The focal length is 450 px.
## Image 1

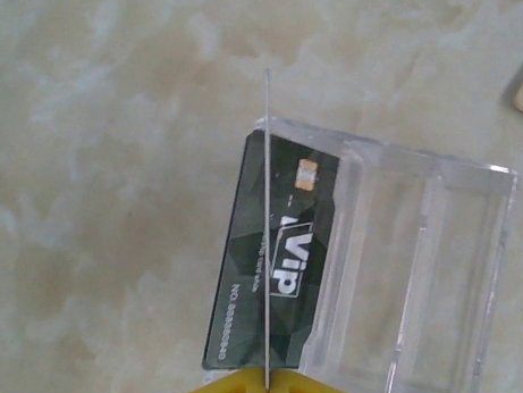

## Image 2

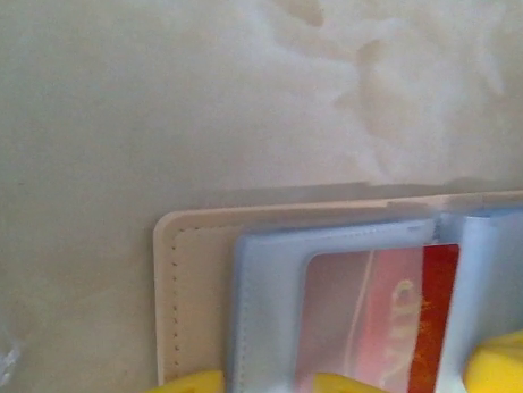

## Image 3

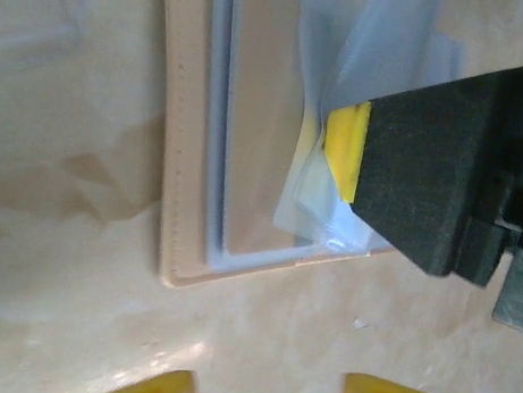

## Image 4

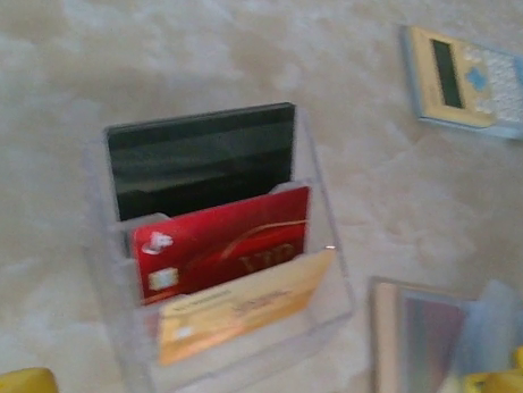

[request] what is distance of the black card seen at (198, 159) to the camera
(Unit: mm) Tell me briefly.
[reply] Depth: 187 mm.
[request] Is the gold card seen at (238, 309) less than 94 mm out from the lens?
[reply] no
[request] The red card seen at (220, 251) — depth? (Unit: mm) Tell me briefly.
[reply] It's 196 mm away.
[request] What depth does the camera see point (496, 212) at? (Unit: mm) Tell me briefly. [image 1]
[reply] It's roughly 209 mm from the lens.
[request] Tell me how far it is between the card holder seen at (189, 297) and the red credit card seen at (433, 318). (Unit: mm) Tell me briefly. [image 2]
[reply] The distance is about 70 mm.
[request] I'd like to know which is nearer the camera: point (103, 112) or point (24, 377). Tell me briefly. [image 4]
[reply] Point (24, 377).
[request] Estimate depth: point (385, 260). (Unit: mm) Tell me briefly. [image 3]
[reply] I'd estimate 214 mm.
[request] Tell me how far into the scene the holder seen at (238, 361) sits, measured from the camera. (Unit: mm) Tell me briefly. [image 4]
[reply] Roughly 224 mm.
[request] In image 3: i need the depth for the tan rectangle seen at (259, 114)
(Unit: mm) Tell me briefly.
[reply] It's 149 mm away.
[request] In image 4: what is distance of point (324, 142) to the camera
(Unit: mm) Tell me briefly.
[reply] Maybe 298 mm.
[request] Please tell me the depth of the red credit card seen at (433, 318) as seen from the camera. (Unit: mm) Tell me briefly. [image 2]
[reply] It's roughly 121 mm from the lens.
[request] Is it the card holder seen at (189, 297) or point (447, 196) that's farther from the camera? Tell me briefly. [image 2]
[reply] My answer is point (447, 196).
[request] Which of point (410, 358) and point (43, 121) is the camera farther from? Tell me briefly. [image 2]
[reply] point (410, 358)
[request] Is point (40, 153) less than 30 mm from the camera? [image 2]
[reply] no
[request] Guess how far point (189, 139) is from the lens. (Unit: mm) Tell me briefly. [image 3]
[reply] I'd say 138 mm.
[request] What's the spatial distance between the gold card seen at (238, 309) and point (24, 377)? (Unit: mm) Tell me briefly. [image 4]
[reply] 127 mm or so.
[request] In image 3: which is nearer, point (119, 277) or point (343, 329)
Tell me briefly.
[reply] Point (119, 277) is in front.
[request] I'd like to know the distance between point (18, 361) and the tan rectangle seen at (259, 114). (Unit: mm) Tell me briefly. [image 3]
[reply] It comes to 101 mm.
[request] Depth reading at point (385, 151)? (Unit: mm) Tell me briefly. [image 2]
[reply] Roughly 116 mm from the viewpoint.
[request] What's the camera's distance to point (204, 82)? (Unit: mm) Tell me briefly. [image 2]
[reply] Approximately 90 mm.
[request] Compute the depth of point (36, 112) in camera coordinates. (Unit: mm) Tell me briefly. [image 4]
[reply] 228 mm from the camera.
